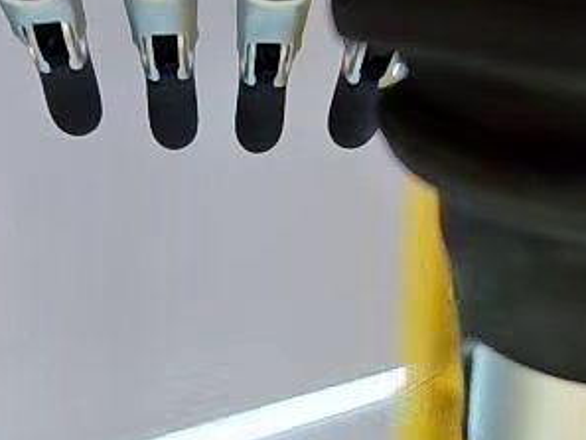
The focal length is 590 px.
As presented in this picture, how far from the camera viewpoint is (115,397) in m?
0.652

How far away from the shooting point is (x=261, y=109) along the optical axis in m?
0.138

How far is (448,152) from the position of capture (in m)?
0.063

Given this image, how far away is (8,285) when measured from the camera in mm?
573

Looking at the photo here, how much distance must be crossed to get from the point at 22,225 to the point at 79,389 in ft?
0.618

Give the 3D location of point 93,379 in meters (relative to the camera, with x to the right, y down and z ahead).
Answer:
(-0.222, 0.177, 0.633)

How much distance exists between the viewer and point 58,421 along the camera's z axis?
60.8 cm

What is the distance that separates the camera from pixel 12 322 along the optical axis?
0.577 metres

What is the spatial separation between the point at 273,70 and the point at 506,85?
0.320 ft

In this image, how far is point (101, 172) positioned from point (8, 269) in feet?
0.460

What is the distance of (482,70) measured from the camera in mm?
56

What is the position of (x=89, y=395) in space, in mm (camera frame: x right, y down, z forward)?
(-227, 195, 632)

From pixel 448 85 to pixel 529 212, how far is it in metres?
0.015

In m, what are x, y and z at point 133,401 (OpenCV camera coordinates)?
(-0.187, 0.212, 0.666)

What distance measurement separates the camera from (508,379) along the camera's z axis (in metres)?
0.075

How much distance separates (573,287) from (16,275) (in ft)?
1.967

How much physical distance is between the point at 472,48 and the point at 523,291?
0.094ft

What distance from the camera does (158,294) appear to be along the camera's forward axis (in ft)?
2.242
